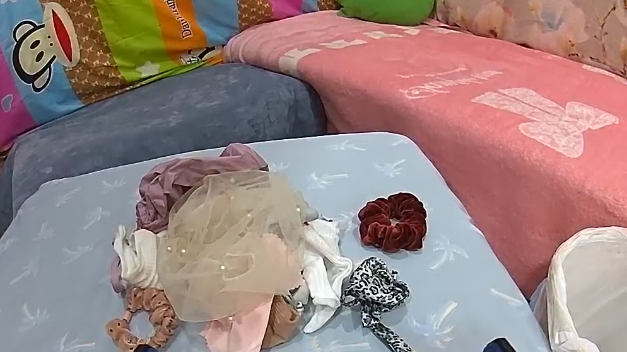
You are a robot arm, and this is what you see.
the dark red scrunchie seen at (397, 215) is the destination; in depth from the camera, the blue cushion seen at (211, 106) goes closer
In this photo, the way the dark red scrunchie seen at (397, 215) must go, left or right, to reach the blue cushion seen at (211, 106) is left.
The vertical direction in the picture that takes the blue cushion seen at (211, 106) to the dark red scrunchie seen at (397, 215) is down.
